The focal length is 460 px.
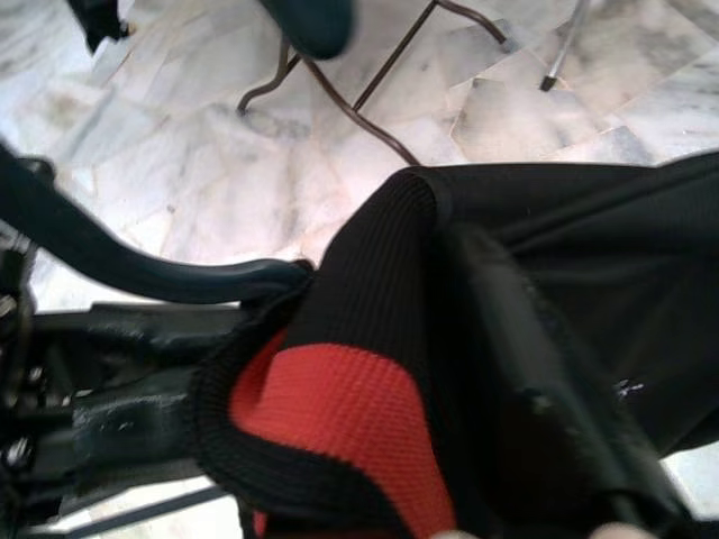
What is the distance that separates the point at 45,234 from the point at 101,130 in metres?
1.561

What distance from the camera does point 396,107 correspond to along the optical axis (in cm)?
110.9

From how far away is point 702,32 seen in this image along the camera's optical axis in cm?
101.4

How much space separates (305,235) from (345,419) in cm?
95.6

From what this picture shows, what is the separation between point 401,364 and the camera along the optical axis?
67 millimetres

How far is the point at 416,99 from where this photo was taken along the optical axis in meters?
1.108

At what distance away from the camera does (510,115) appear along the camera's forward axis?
102.6cm

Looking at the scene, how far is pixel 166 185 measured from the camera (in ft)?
3.928

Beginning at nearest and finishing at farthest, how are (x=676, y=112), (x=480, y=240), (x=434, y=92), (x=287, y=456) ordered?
1. (x=287, y=456)
2. (x=480, y=240)
3. (x=676, y=112)
4. (x=434, y=92)

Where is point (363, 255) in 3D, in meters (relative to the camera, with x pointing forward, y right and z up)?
(0.071, 0.001, 0.001)

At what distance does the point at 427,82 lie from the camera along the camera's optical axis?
44.33 inches

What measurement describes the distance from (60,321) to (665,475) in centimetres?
12.2

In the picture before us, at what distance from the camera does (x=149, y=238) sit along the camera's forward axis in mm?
1129

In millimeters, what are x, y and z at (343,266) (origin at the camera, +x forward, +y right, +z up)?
(71, -2, 0)

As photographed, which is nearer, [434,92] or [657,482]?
[657,482]

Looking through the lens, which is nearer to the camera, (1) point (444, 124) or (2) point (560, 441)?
(2) point (560, 441)

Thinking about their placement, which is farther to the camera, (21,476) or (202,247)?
(202,247)

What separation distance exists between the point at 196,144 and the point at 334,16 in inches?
50.08

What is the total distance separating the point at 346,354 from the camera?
0.217ft

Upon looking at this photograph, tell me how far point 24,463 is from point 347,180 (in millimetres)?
984

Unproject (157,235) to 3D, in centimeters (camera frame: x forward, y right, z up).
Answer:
(112.6, -50.1, 7.2)

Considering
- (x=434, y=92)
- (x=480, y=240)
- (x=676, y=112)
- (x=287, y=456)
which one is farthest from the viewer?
(x=434, y=92)

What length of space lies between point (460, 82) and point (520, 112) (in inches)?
6.96
